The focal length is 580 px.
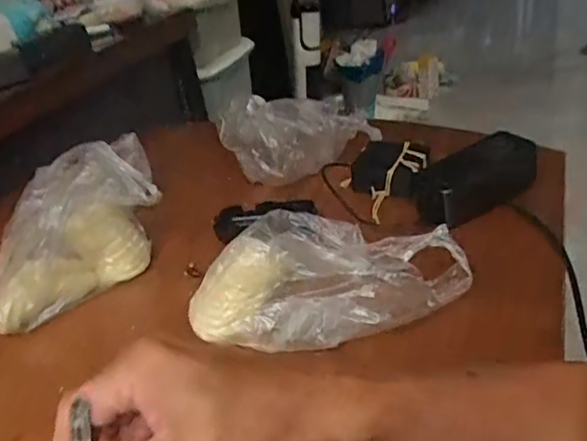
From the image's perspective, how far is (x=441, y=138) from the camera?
88.2 centimetres

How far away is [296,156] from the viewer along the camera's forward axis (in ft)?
2.325

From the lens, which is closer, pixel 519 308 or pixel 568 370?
pixel 568 370

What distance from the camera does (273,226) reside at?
0.526 m

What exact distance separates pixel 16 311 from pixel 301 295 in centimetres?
27.1

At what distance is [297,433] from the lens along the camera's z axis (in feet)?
0.870

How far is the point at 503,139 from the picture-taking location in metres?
0.659

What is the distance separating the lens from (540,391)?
318mm

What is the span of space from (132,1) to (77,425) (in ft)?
4.329

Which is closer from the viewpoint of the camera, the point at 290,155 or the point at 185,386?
the point at 185,386

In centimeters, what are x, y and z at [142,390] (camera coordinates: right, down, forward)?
(-6.8, 7.7, 26.0)

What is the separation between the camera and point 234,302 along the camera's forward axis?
19.98 inches

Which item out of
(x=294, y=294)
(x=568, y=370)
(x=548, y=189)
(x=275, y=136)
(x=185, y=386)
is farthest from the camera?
(x=548, y=189)

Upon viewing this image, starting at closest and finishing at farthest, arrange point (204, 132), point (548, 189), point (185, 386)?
point (185, 386), point (548, 189), point (204, 132)

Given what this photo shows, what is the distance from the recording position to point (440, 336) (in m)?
0.623

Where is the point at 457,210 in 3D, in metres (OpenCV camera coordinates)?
(0.227, -0.014, 0.798)

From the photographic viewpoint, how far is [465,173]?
712 mm

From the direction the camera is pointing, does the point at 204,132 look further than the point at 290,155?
Yes

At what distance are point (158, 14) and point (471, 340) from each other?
1093 millimetres

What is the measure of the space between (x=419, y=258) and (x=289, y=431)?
27.7 centimetres

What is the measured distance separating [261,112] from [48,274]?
0.962 ft

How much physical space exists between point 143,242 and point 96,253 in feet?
0.164

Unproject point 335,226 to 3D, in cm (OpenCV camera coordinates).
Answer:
(4.2, 0.6, 58.0)
